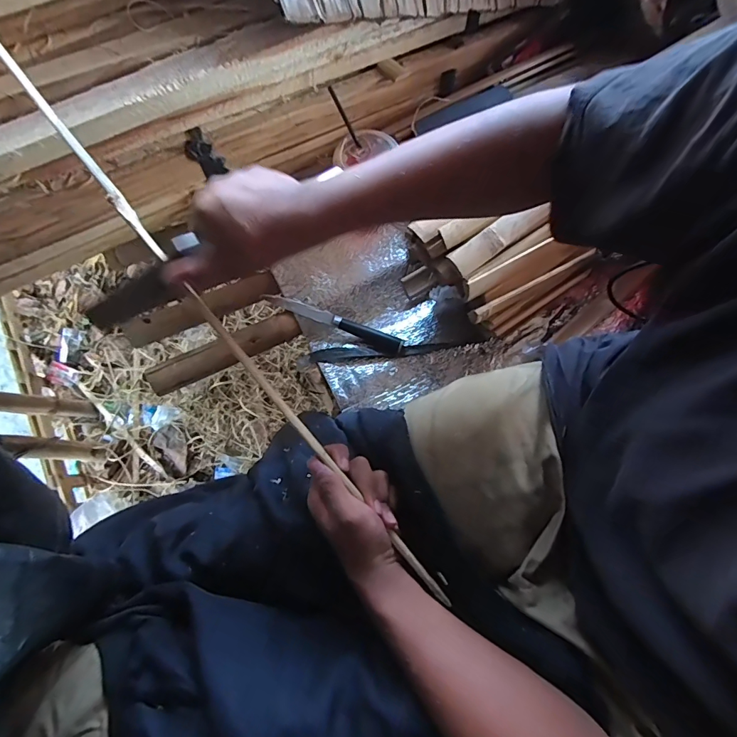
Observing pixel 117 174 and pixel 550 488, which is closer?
pixel 550 488

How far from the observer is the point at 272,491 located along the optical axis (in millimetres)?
500

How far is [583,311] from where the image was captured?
61.0 cm

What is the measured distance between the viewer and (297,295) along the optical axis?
64.2 cm

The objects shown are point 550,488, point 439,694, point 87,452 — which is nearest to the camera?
point 439,694

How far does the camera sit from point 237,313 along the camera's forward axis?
0.627 m

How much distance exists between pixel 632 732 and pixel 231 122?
2.663 feet

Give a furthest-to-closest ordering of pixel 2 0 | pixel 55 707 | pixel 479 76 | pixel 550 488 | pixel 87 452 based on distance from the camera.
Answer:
1. pixel 87 452
2. pixel 479 76
3. pixel 2 0
4. pixel 55 707
5. pixel 550 488

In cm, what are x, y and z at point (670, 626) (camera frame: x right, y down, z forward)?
(17.9, 15.3, 24.9)

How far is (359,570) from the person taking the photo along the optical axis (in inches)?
14.93

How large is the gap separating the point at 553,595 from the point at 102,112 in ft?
2.289

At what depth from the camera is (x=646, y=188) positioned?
27.0 cm

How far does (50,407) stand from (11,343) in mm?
309

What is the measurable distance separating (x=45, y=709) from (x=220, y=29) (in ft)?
2.618

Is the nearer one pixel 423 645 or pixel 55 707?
pixel 423 645

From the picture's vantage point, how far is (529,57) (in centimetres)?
66.3

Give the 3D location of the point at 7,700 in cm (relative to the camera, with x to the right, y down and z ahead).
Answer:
(-36.8, 33.8, 42.9)

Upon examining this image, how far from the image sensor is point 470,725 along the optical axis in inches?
12.58

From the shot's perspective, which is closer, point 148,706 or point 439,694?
point 439,694

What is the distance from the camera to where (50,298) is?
1.164 metres

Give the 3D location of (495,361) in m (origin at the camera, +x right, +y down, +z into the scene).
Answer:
(0.185, -0.010, 0.615)

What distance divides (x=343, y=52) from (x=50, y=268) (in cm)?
52.1

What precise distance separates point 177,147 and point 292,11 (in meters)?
0.225
